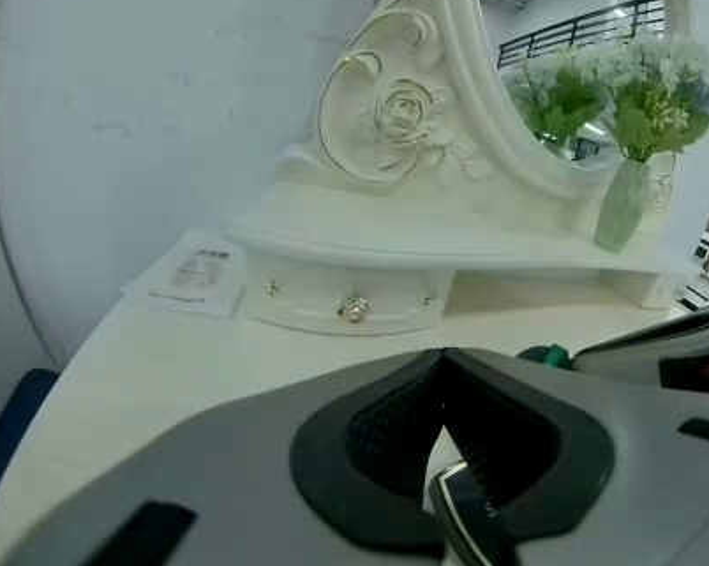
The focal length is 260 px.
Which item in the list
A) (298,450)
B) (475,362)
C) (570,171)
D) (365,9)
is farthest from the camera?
(570,171)

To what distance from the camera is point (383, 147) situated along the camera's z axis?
250mm

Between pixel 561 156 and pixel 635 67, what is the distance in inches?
9.77

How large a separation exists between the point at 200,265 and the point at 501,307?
34.4 centimetres

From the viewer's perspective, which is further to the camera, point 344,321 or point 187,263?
point 187,263

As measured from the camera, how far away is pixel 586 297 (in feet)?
1.04

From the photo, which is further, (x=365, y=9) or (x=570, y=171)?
(x=570, y=171)

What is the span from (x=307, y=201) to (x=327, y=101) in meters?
0.10

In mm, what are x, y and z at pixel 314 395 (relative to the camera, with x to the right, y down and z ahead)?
(-13, 35, 86)

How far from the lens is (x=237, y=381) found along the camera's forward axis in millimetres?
192

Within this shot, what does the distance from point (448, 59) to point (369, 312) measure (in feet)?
0.85

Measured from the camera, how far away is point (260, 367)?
205 millimetres

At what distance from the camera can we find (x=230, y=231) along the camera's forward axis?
18.4 centimetres

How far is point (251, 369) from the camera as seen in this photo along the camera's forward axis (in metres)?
0.20

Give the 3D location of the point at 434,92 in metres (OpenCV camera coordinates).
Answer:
(0.074, -0.195, 0.220)

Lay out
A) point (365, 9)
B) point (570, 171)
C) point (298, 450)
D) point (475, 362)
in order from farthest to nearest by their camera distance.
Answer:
1. point (570, 171)
2. point (365, 9)
3. point (475, 362)
4. point (298, 450)

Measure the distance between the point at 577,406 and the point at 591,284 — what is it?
0.45 m

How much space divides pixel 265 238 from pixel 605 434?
0.635 ft

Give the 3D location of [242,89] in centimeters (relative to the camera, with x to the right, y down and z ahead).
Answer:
(-14.1, -20.9, 25.7)

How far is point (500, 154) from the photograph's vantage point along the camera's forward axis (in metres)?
0.25

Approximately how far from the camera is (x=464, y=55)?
0.19 metres

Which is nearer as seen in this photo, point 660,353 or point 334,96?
point 660,353

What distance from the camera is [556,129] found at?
0.30m
